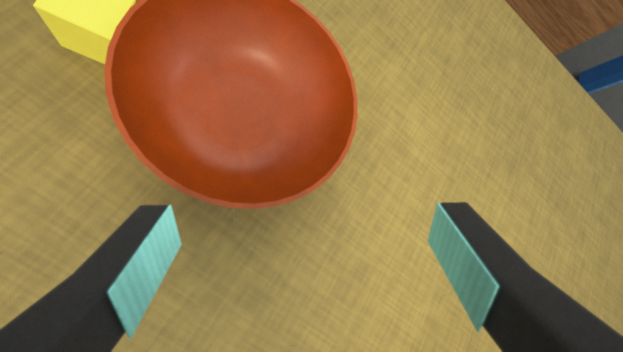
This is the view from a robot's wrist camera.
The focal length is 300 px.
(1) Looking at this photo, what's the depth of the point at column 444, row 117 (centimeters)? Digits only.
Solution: 30
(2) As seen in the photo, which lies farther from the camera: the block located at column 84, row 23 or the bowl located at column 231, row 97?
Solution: bowl
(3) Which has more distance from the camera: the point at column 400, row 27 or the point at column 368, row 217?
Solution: point at column 400, row 27
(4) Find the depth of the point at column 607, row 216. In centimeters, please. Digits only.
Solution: 38
